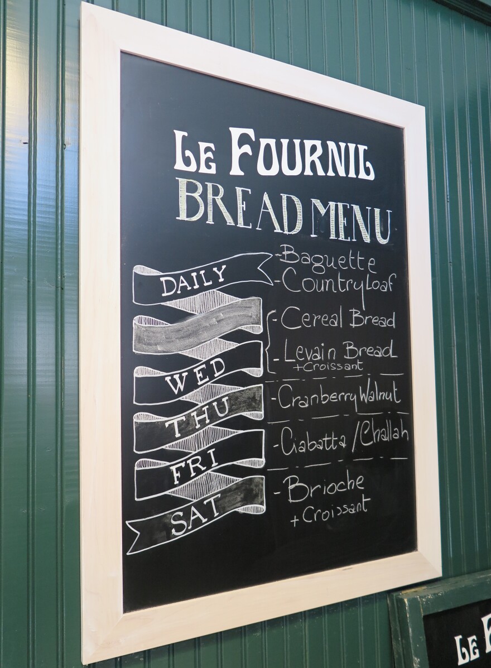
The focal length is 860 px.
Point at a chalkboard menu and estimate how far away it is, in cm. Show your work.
Position in the image: (248, 340)
Edges: (234, 50), (257, 620)
Apparent size = √((257 − 234)² + (620 − 50)²) = 570 px
True size ≈ 121.7 cm
Distance from the camera = focal length × true size ÷ apparent size = 860 × 121.7 ÷ 570 = 183.6 cm
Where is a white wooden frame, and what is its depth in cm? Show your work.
Position in the image: (108, 321)
Edges: (197, 40), (230, 624)
Apparent size = √((230 − 197)² + (624 − 40)²) = 585 px
True size ≈ 116.4 cm
Distance from the camera = focal length × true size ÷ apparent size = 860 × 116.4 ÷ 585 = 171.1 cm
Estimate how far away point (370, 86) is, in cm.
208.3
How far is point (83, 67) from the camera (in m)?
1.685
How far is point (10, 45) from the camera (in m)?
1.649
